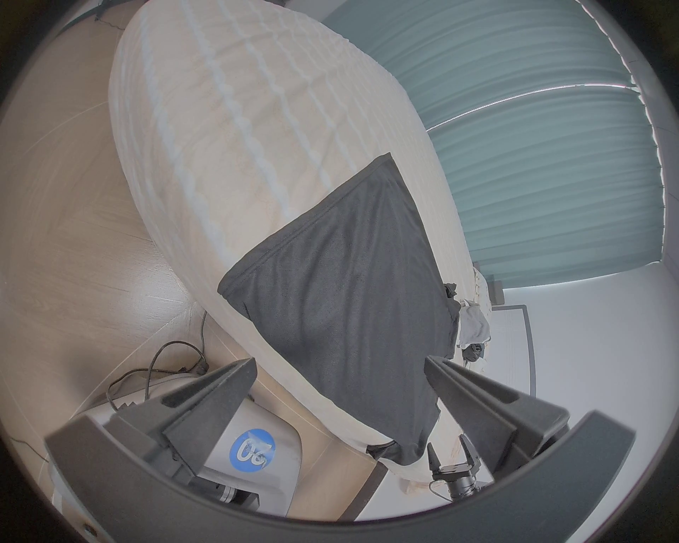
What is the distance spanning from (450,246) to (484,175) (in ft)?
3.656

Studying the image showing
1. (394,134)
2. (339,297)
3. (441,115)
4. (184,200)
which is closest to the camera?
(184,200)

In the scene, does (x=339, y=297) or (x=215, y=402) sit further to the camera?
(x=339, y=297)

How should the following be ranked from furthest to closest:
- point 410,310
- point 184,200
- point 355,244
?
1. point 410,310
2. point 355,244
3. point 184,200

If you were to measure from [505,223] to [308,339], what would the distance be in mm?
1940

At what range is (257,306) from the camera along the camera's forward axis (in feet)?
0.492

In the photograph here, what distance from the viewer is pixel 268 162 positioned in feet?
0.535

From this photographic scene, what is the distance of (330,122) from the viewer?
0.786ft

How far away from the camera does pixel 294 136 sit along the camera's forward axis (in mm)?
189

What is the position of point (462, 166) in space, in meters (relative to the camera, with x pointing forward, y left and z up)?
(1.226, -1.039, 0.882)

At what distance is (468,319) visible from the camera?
634 millimetres

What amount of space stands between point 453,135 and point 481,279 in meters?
1.194

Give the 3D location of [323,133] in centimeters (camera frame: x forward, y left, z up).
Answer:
(22.6, 2.2, 20.0)

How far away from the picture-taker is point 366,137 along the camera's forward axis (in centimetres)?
31.5

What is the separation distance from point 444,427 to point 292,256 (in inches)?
31.97

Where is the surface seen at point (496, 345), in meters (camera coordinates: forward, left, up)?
(1.019, -1.145, -0.533)

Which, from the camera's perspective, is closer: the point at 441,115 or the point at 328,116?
the point at 328,116

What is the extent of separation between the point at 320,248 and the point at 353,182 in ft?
0.419

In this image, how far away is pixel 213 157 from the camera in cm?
12.6

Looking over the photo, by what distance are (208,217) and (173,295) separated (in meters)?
0.427

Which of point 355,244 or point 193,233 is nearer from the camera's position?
point 193,233

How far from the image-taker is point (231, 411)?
64 millimetres

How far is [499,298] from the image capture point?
1.418 metres
